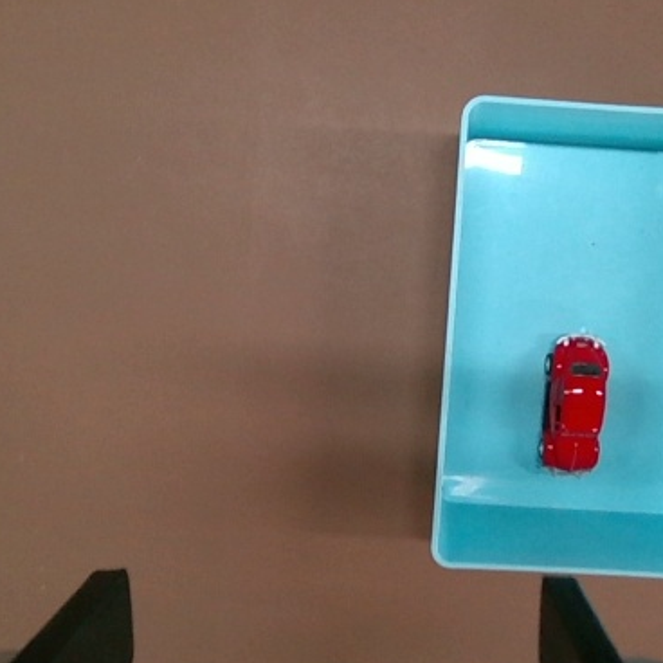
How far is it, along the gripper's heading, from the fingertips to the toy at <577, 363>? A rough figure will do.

0.37 metres

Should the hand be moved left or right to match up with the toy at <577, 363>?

right

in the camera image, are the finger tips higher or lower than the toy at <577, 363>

lower

